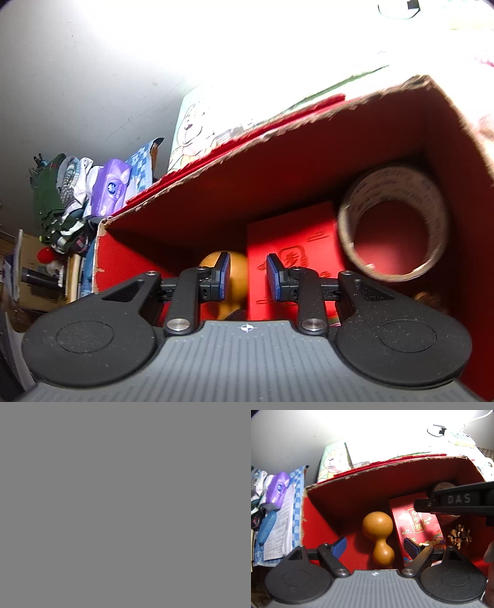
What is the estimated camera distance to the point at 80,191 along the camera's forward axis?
490 mm

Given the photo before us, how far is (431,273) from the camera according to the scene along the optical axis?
12.6 cm

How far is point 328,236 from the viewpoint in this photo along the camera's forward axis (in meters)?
0.162

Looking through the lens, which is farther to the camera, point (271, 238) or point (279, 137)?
point (271, 238)

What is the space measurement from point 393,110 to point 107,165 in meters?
0.572

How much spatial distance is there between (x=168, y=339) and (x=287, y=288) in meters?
0.058

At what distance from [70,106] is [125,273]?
1.843 feet

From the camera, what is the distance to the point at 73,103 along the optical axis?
450 mm

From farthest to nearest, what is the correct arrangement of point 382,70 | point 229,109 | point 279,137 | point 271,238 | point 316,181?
point 229,109, point 382,70, point 271,238, point 316,181, point 279,137

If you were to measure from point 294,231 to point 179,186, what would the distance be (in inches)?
3.69

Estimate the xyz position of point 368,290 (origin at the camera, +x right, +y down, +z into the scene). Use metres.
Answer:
(0.044, 0.033, 0.073)

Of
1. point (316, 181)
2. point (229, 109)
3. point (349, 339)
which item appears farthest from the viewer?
point (229, 109)

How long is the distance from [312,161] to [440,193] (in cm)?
9.3

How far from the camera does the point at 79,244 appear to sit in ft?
1.697

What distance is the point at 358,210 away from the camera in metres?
0.179

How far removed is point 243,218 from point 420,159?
156 mm

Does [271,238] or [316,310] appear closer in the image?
[316,310]

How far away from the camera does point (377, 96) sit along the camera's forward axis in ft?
0.306

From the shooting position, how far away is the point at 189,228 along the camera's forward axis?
0.217m

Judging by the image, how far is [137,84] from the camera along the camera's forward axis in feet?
1.490

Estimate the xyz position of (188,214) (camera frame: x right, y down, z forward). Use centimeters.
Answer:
(-5.2, 1.2, 18.9)

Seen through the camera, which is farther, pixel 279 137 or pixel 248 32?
pixel 248 32

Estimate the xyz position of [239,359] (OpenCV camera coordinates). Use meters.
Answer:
(-0.002, 0.036, 0.044)
